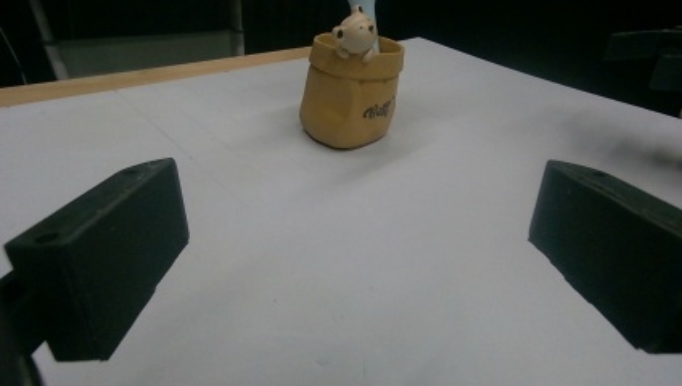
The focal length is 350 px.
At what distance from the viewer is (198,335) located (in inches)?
5.95

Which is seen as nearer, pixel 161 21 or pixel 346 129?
pixel 346 129

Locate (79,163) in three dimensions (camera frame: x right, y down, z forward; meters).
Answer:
(-0.179, -0.021, 0.237)

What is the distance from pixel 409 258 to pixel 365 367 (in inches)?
2.84

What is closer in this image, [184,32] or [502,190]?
[502,190]

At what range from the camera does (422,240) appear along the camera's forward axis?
21.7 cm

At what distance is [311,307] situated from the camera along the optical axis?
0.556 feet

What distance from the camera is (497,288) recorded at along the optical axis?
7.59 inches

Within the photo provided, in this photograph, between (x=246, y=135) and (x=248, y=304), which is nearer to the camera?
(x=248, y=304)

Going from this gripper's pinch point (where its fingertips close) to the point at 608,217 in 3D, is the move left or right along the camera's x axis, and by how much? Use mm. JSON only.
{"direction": "right", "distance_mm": 53}

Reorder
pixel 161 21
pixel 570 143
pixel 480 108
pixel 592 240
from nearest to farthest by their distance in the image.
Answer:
pixel 592 240 < pixel 570 143 < pixel 480 108 < pixel 161 21

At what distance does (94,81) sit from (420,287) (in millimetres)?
397

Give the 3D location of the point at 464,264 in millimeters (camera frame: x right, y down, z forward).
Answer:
(72, 42, 205)

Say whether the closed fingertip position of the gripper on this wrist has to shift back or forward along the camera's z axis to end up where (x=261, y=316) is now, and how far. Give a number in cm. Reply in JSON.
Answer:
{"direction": "forward", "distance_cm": 5.5}

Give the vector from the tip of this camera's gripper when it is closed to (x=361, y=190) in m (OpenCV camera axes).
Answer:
(0.009, 0.002, 0.144)

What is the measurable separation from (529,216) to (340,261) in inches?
5.90

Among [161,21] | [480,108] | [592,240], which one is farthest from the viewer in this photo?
[161,21]

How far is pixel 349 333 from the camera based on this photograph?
161 mm

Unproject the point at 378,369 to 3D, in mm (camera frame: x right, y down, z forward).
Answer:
(16, 75, 149)

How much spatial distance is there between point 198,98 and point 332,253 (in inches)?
9.20

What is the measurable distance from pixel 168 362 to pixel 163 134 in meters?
0.196

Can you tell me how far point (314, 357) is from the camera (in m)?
0.150

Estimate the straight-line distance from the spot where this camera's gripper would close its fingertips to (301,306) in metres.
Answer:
0.089

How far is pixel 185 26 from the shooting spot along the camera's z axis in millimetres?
1565

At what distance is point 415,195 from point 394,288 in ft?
0.293

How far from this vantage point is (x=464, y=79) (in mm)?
492

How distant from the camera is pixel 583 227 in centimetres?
8.2
